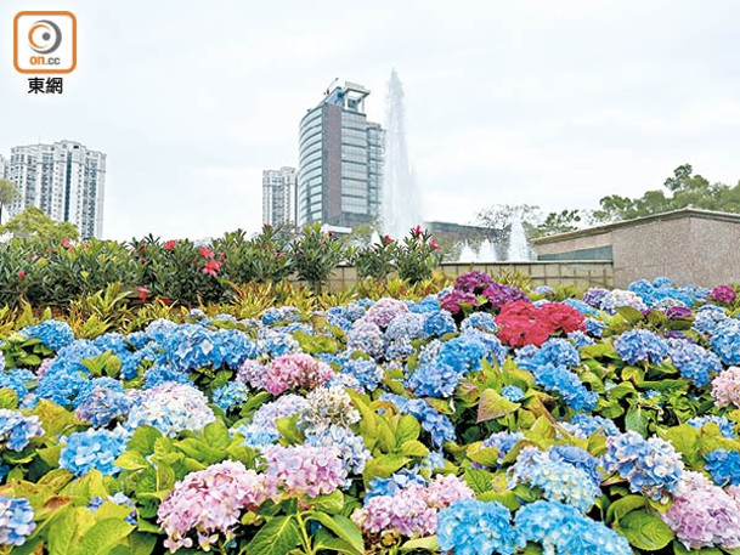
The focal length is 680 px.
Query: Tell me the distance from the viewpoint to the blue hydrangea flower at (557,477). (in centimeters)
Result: It's about 114.5 cm away.
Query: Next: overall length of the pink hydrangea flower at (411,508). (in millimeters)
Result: That's around 201 mm.
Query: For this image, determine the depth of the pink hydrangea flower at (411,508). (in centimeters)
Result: Somewhere near 115.4 cm.
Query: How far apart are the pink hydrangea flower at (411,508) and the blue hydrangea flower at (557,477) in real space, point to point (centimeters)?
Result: About 25.3 cm, straight-line.
